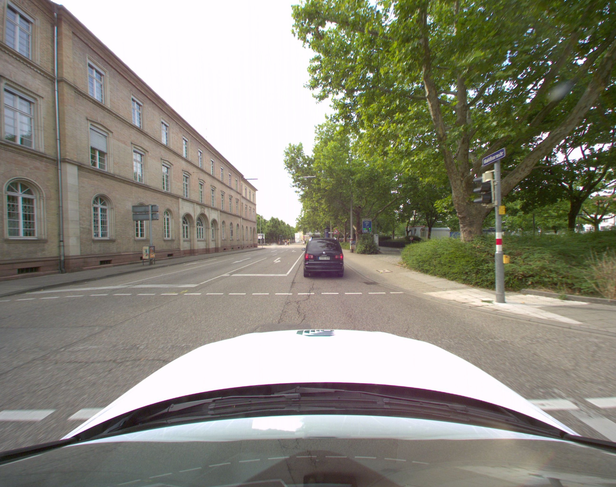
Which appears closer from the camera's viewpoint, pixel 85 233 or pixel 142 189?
pixel 85 233

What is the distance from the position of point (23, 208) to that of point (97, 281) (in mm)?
5019

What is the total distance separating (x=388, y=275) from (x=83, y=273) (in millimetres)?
15725

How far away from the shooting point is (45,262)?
37.4 ft

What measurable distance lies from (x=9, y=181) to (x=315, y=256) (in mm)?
13805

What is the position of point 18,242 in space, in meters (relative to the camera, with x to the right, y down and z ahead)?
(-13.24, 0.00, 10.38)

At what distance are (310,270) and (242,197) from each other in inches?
1524

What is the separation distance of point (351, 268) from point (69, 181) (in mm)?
15895

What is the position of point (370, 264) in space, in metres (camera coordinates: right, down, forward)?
(3.65, 1.37, 14.48)

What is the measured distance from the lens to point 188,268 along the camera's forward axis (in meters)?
14.1

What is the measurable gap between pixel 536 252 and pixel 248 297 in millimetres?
8354

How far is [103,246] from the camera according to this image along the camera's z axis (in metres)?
14.3

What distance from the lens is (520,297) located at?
581cm

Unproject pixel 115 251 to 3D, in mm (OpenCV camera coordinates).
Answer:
(-12970, 604, 15151)

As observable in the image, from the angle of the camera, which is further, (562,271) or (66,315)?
(562,271)

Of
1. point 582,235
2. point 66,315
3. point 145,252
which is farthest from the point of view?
point 145,252

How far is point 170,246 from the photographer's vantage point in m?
21.2

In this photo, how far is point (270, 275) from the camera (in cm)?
1065

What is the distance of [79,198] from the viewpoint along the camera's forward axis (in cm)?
1292

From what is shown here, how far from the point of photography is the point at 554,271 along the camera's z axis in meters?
5.85

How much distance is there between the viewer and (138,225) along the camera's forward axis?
17594mm

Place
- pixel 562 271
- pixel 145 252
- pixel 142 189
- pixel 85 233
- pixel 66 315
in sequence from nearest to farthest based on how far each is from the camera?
pixel 66 315 → pixel 562 271 → pixel 85 233 → pixel 145 252 → pixel 142 189

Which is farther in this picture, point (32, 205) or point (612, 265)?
point (32, 205)
